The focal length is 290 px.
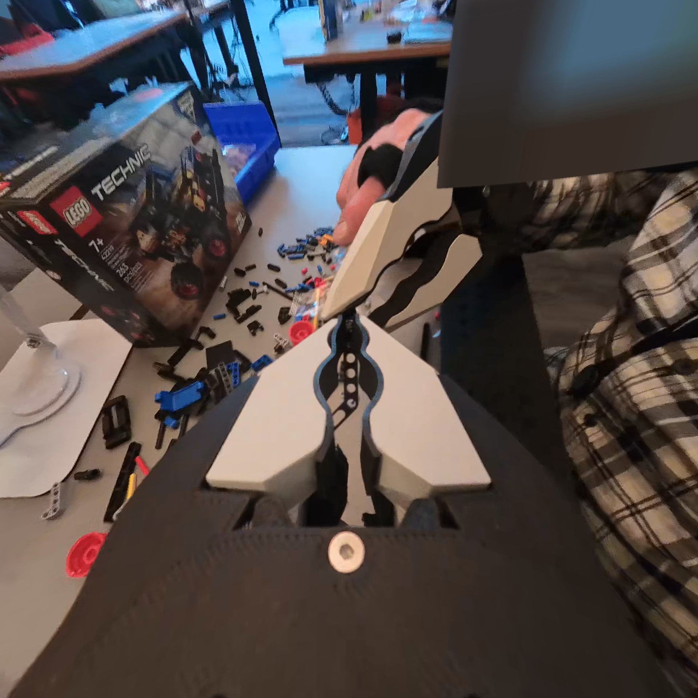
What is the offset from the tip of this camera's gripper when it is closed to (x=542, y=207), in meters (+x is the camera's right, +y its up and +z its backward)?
(0.208, 0.137, -0.163)

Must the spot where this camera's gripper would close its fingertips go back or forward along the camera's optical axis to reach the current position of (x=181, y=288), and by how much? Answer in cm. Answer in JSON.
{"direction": "forward", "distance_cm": 20.5}

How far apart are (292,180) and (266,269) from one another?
0.253 m

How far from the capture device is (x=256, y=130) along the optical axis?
587 mm

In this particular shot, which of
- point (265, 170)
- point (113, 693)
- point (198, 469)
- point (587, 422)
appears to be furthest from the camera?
point (265, 170)

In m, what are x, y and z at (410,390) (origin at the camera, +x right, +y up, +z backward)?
(0.019, -0.013, -0.088)

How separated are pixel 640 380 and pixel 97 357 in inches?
21.81

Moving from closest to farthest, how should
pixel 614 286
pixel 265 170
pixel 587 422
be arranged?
pixel 587 422 → pixel 265 170 → pixel 614 286

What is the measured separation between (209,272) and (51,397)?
0.230 metres

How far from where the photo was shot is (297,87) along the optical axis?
306.0 cm

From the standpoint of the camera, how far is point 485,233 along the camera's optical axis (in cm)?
17.8

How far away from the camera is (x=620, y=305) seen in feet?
1.010

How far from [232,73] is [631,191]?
389.7 centimetres

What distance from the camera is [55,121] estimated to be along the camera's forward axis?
1996 mm

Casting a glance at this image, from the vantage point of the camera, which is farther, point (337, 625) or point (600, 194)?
point (600, 194)

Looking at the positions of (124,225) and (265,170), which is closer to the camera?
(124,225)

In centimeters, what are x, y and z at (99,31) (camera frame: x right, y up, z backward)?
(-165.5, 210.6, -194.2)

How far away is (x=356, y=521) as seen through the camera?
0.800ft

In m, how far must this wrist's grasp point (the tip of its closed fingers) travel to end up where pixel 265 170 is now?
0.563

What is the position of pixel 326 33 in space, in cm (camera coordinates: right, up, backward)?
(-10.3, 144.6, -134.3)

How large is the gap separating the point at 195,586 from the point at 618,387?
29.4 centimetres

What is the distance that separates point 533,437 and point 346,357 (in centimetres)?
20.3

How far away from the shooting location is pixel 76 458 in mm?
299

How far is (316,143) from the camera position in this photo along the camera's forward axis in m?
2.287

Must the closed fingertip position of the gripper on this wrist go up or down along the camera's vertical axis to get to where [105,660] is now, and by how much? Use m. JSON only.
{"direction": "down", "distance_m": 0.057}

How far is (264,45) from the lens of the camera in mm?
4032

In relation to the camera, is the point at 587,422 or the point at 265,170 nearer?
the point at 587,422
